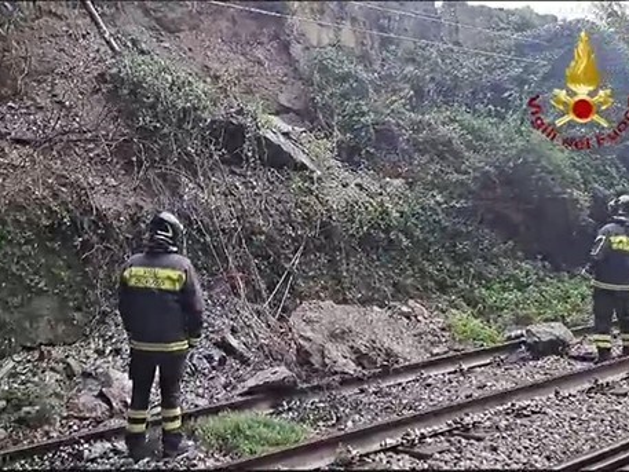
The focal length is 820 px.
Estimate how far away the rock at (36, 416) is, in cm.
760.9
